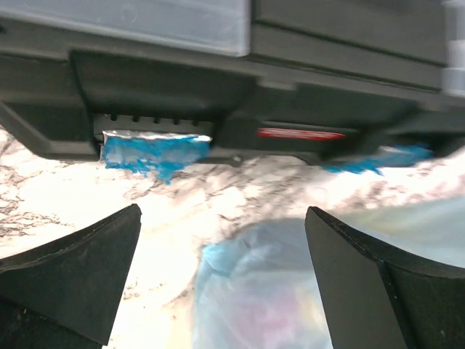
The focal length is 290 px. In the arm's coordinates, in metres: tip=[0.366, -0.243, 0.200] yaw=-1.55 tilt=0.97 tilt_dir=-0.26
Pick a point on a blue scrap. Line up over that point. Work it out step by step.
Blue scrap: at (153, 149)
Where the gripper would land: (166, 201)
Error right in the picture ≈ -0.030 m
Error up in the picture ≈ 0.040 m
Picture right, in the arm's axes = (cos(yaw), sin(yaw)) = (cos(-1.55), sin(-1.55)) = (0.021, -1.000)
Picture up, in the arm's axes = (-sin(yaw), cos(yaw)) = (1.000, 0.021)
Move = error right · picture right + error up · picture up = -0.030 · (0.021, -1.000) + 0.040 · (1.000, 0.021) = (0.039, 0.031) m
Goal = tip + move = (0.366, -0.243) + (0.039, 0.031) = (0.405, -0.212) m
Distance to move = √(0.039² + 0.031²) = 0.050 m
Lined up before the move (within 0.02 m)? 0.050 ≥ 0.02, so no
